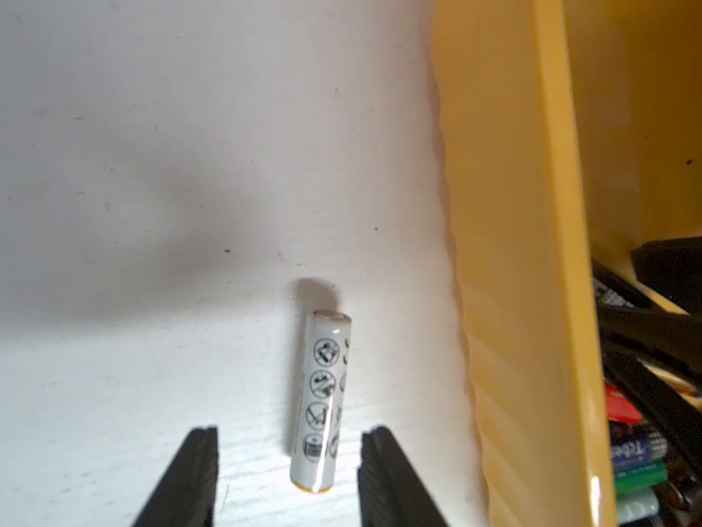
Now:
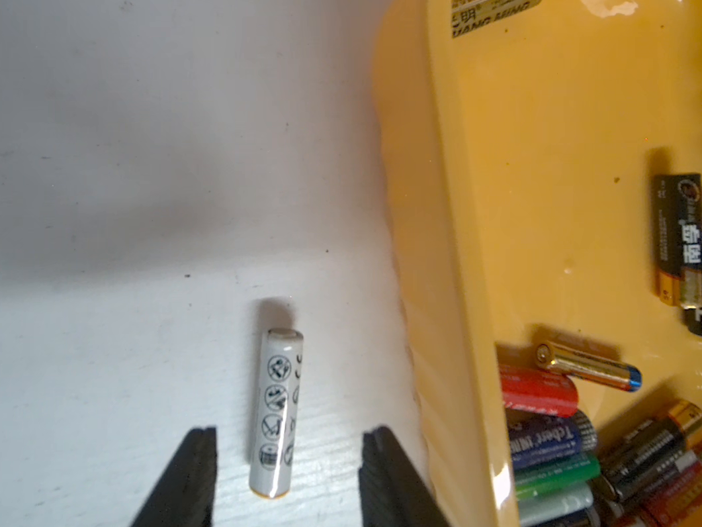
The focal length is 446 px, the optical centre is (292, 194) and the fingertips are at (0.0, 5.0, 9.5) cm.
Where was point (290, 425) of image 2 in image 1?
[336, 414]
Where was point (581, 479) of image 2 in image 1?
[647, 485]
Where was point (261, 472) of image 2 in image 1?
[305, 464]
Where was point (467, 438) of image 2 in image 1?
[543, 426]
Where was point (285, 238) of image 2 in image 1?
[332, 213]
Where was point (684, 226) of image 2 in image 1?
out of view
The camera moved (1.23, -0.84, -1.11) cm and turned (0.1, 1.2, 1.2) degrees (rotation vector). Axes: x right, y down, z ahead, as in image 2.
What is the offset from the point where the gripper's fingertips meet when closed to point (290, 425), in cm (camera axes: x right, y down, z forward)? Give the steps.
In image 1: (336, 414)
Lens distortion: small
Without the rotation = (336, 414) rotated by (-0.1, -1.2, -1.2) degrees = (331, 414)
Disparity in x = 331 - 290 = 41 px
Pixels from centre = 331 - 292 = 39 px
Depth = (focal length * move right - pixels from centre * move ahead) / disparity = (446 * 1.23 - 39 * (-1.11)) / 41 = (548.58 - (-43.29)) / 41 = 591.87 / 41 = 14.4 cm
Right of the camera ~ -0.1 cm
Down from the camera ~ 7.0 cm
From the fingertips = (right, down, depth) - fingertips = (-0.1, 7.0, 14.4) - (0.0, 5.0, 9.5) = (-0.1, 2.0, 4.9) cm
Would the fingertips close on that exact spot? no
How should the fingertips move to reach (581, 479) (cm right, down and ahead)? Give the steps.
In image 1: (647, 485)
Lens distortion: small
Without the rotation = (647, 485) rotated by (-0.1, -1.2, -1.2) degrees = (638, 474)
Disparity in x = 638 - 581 = 57 px
Pixels from centre = 638 - 292 = 346 px
Depth = (focal length * move right - pixels from centre * move ahead) / disparity = (446 * 1.23 - 346 * (-1.11)) / 57 = (548.58 - (-384.06)) / 57 = 932.64 / 57 = 16.4 cm
Right of the camera ~ 10.7 cm
Down from the camera ~ 9.9 cm
From the fingertips = (right, down, depth) - fingertips = (10.7, 9.9, 16.4) - (0.0, 5.0, 9.5) = (10.7, 4.9, 6.9) cm
Would the fingertips close on that exact spot? no
